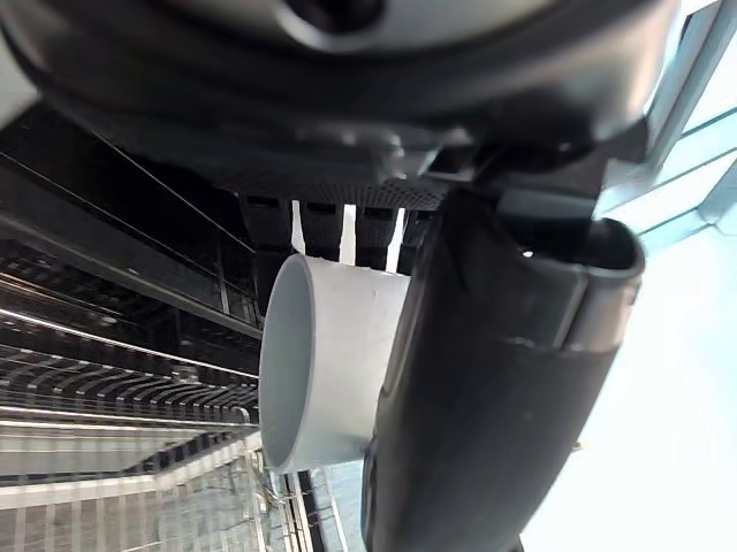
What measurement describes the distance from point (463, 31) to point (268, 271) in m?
0.121

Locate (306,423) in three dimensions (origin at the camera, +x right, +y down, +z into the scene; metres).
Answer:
(-0.024, 0.041, 0.105)

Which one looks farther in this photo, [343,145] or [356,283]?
[356,283]

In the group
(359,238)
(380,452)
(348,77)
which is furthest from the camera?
(359,238)

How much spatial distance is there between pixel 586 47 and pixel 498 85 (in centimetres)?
1.0

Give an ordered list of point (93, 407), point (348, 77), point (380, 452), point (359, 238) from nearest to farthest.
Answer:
point (348, 77), point (380, 452), point (359, 238), point (93, 407)

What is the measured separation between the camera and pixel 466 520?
65mm

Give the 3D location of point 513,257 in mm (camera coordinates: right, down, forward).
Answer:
(18, -4, 48)

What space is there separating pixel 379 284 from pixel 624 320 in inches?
2.95

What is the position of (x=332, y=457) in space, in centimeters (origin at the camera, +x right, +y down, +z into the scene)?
(-1.7, 5.4, 11.2)

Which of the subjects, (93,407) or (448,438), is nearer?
(448,438)

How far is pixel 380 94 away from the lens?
0.046 meters

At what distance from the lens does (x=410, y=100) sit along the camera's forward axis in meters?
0.047

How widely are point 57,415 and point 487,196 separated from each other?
415mm

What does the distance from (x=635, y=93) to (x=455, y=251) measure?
0.103 feet

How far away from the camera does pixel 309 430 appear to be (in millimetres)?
106

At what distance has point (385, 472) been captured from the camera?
0.229ft

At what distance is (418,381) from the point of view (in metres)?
0.059

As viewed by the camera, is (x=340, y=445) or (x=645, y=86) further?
(x=340, y=445)

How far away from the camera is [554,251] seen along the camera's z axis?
5.9 centimetres

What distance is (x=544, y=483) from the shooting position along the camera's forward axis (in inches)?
2.43

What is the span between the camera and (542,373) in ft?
0.167

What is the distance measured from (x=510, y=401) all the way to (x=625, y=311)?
0.021 metres
